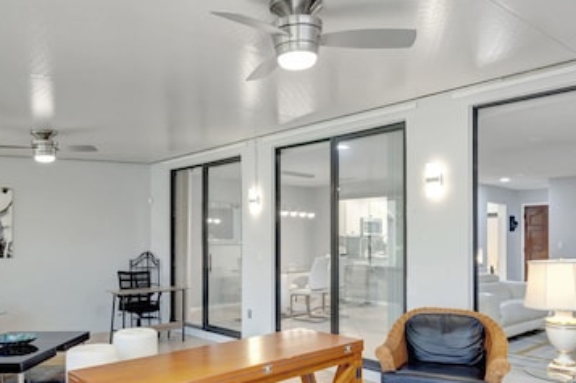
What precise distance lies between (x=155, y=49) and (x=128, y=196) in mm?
5078

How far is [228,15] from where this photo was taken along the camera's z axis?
2109 mm

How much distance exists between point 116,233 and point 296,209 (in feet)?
10.6

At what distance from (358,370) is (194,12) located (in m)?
1.94

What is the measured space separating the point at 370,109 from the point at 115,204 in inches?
179

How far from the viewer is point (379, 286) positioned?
5.03m

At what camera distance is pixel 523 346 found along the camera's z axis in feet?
17.9

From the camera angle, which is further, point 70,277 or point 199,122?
point 70,277

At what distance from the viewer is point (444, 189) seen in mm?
4373

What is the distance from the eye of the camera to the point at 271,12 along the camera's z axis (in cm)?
259

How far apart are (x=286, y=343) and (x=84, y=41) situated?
6.84 feet

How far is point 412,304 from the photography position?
455 cm

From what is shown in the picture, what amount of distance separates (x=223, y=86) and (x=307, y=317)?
3039 millimetres

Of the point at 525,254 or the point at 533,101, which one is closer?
the point at 533,101

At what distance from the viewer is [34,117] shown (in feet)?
15.9

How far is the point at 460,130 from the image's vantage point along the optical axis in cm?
431

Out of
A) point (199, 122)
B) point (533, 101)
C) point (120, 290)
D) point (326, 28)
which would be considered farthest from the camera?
point (120, 290)

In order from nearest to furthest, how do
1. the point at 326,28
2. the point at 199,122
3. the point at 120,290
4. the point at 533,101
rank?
the point at 326,28 < the point at 533,101 < the point at 199,122 < the point at 120,290

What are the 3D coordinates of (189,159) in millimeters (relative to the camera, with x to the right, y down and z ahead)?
(-1411, -453, 7331)

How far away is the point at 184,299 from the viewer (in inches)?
293

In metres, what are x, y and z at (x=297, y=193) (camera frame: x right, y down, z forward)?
(0.10, 0.02, 6.02)

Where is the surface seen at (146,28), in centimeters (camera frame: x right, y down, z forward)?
(-78, -89, 285)
